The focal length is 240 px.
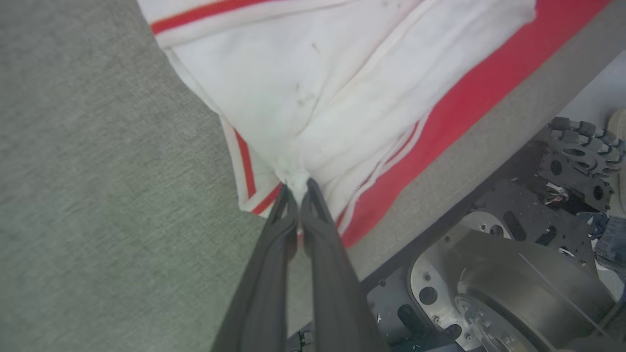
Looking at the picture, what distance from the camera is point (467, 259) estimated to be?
335 mm

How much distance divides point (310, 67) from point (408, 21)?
2.03 inches

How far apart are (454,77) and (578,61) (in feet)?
0.396

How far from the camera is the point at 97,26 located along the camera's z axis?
9.4cm

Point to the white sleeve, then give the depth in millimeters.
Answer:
(313,83), 107 millimeters

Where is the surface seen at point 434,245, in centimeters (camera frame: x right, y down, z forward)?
(18.7, 12.3, 37.2)

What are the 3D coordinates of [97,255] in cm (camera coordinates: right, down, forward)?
(-9.2, 3.8, 9.8)

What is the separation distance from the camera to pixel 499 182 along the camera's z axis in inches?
15.74

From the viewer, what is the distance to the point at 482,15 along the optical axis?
0.118m

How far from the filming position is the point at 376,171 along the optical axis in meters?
0.120

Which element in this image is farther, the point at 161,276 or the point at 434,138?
the point at 434,138

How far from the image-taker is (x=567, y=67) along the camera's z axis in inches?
6.07

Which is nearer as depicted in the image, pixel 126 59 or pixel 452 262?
pixel 126 59

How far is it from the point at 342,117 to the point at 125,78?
93mm

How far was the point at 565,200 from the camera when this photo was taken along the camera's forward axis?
395 millimetres

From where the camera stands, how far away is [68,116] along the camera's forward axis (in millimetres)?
93

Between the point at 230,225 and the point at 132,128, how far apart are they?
5.8 cm
